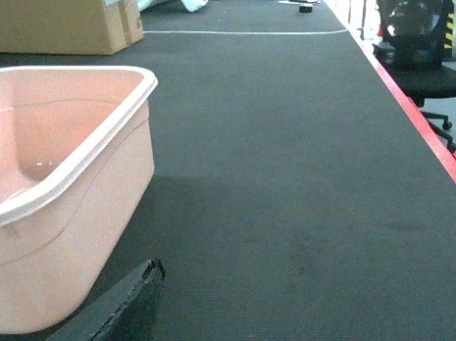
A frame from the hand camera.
how far forward must the claw go to be level with the box at <50, 182>
I need it in millimetres.
151 millimeters
For alignment with the box at <50, 182>, would you move the gripper left or right?
Left
